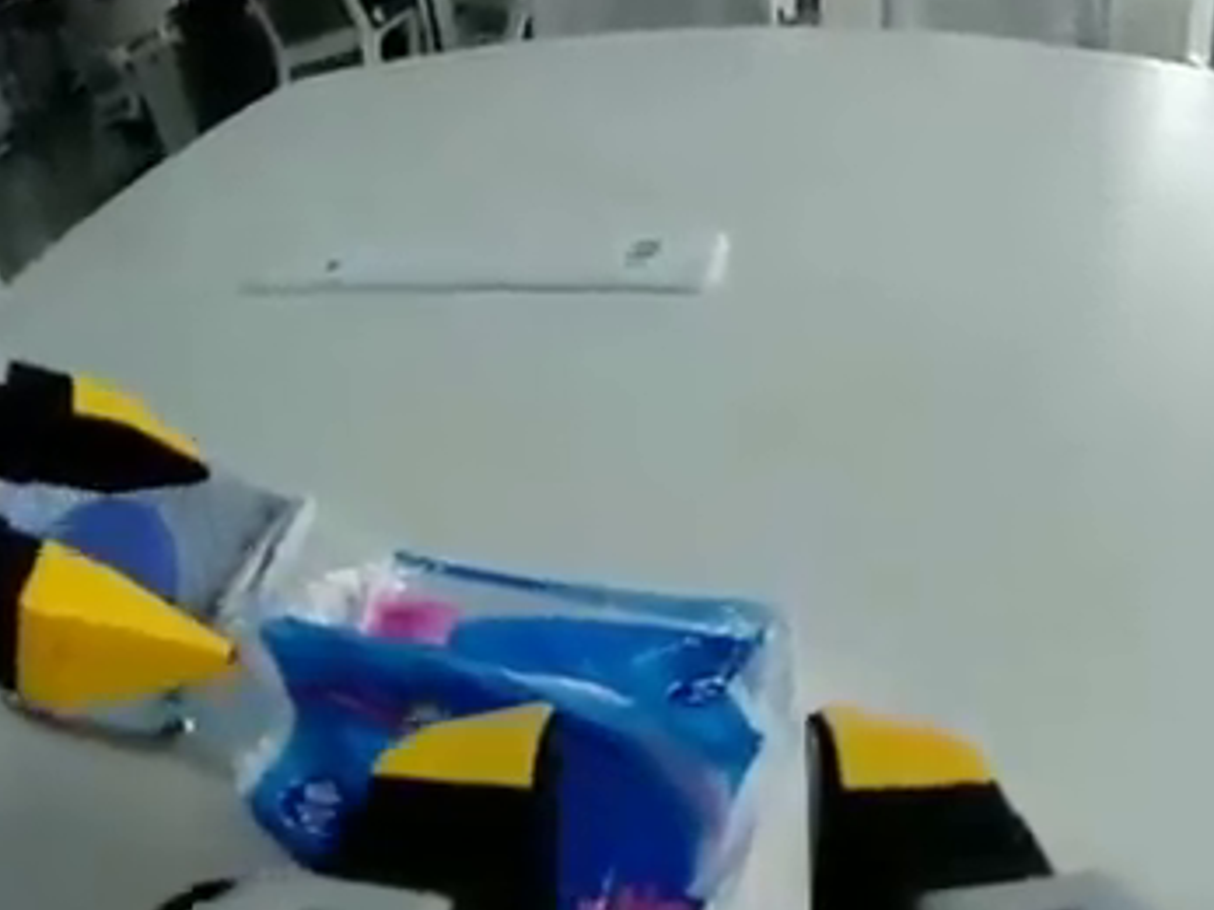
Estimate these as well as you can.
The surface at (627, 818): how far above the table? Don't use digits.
two centimetres

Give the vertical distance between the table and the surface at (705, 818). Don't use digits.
two centimetres

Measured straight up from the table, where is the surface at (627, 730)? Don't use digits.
three centimetres

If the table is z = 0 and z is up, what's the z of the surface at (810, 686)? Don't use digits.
zero centimetres

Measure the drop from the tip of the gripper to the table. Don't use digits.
six centimetres

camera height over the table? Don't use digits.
nineteen centimetres

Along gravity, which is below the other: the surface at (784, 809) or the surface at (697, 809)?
the surface at (784, 809)

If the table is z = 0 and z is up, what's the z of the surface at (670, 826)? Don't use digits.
two centimetres

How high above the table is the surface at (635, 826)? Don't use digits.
two centimetres

